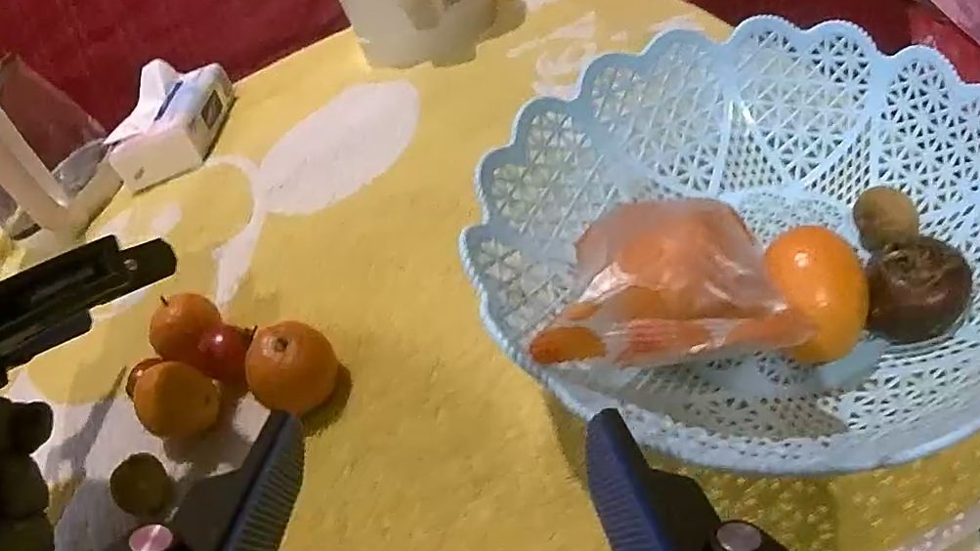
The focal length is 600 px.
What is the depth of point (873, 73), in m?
0.201
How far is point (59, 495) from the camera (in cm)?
27.0
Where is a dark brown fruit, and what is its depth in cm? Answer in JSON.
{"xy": [920, 281], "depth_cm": 14.7}
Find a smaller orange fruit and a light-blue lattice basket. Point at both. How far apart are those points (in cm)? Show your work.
Smaller orange fruit: at (290, 365), depth ≈ 23.5 cm
Light-blue lattice basket: at (779, 118), depth ≈ 23.8 cm
Difference in the image plane ≈ 24.1 cm
Depth difference = 23.8 − 23.5 = 0.3 cm
Total distance = √(difference in the image plane² + depth difference²) = √(24.1² + 0.3²) = 24.1 cm
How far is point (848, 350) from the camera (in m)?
0.154
